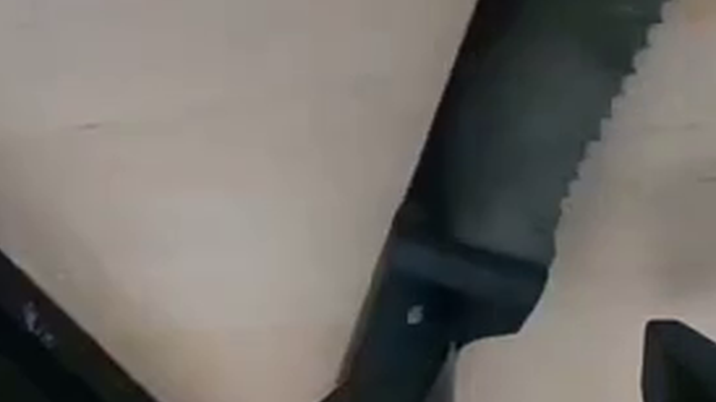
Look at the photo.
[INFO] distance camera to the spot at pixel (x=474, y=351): 129 millimeters
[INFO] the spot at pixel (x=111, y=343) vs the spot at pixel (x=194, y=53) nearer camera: the spot at pixel (x=194, y=53)
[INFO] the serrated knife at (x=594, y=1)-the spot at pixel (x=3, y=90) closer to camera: the serrated knife at (x=594, y=1)
